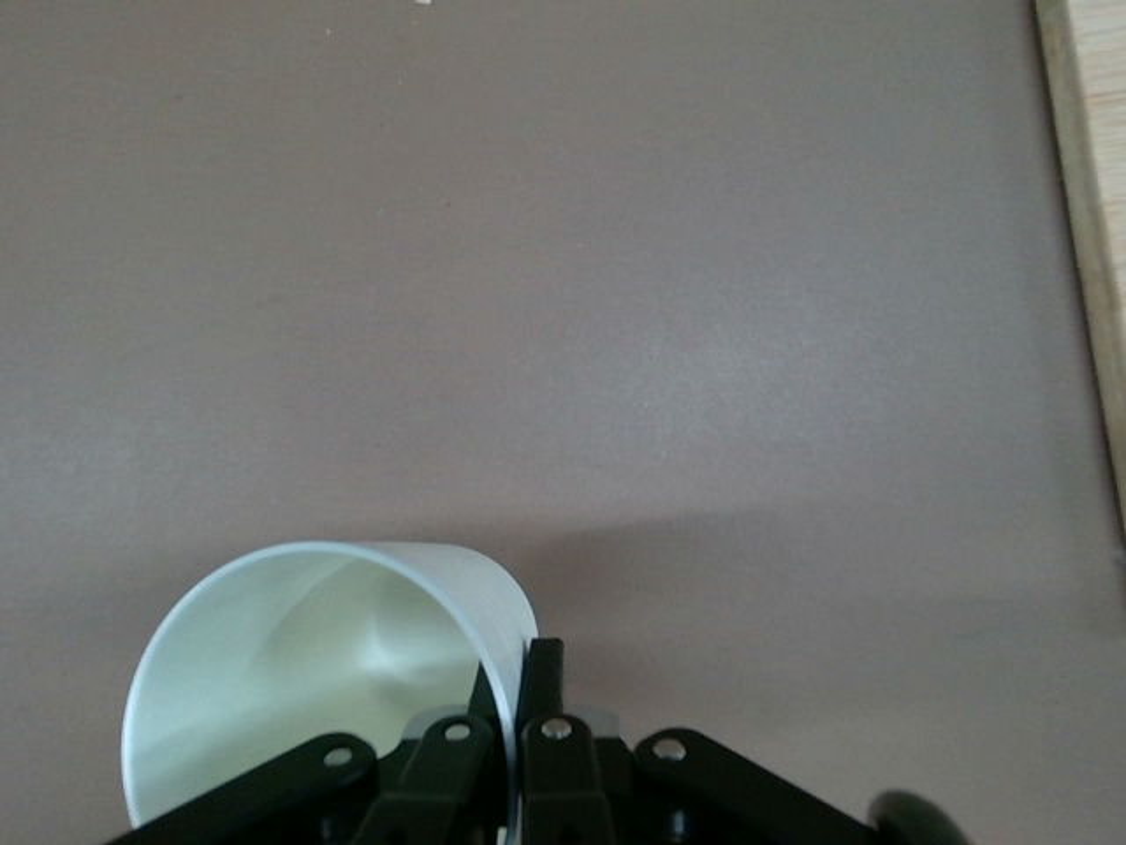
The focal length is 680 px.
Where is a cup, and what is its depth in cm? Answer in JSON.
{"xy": [303, 641], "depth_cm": 17.3}
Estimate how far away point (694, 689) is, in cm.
24.0
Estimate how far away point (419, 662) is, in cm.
20.0
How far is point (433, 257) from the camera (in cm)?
25.5
